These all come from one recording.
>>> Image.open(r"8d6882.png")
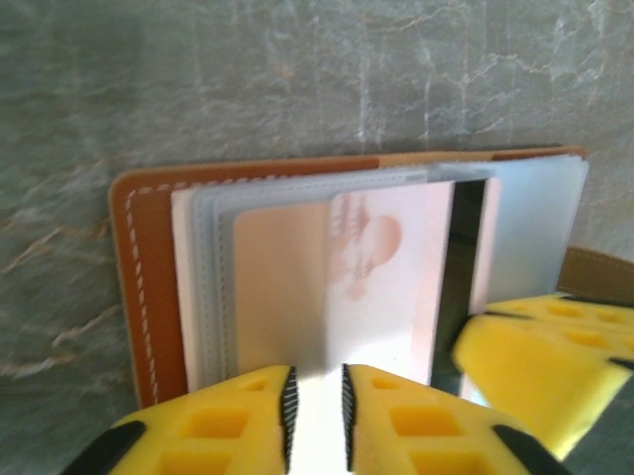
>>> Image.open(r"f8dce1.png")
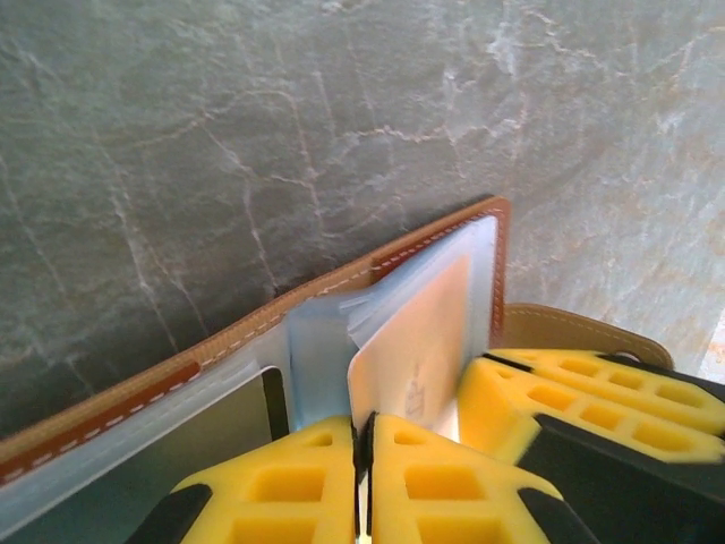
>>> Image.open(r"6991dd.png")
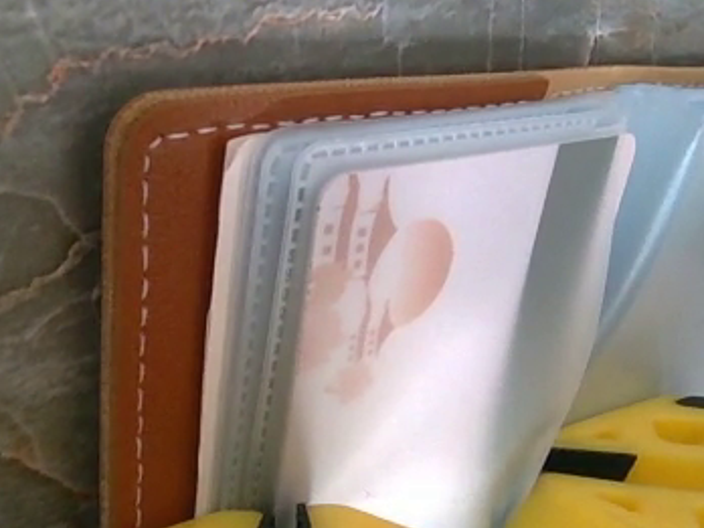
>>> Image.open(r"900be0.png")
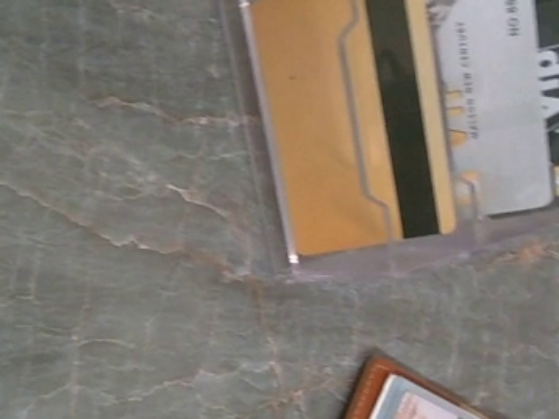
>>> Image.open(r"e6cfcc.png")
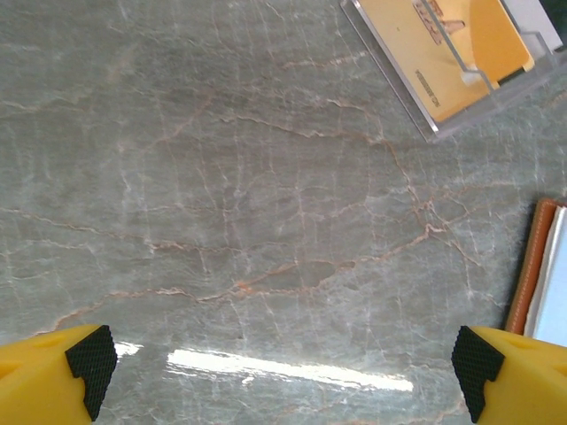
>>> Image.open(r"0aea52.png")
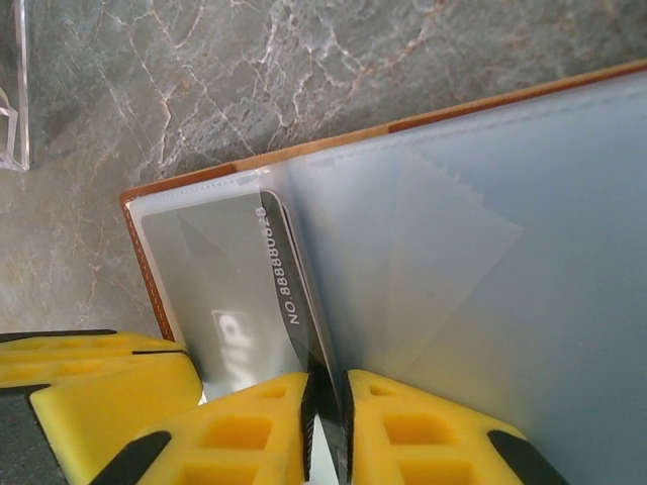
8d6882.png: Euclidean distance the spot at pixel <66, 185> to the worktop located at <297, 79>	0.05 m
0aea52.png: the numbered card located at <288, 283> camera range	0.09 m
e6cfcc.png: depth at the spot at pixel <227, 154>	0.20 m
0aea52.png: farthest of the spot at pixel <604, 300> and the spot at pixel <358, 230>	The spot at pixel <358, 230>
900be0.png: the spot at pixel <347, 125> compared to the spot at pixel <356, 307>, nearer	The spot at pixel <347, 125>
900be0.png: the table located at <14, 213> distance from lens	0.18 m
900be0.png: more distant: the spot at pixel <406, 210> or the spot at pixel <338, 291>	The spot at pixel <338, 291>
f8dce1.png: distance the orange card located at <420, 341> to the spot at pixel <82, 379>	0.07 m
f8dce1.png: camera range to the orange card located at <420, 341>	0.11 m
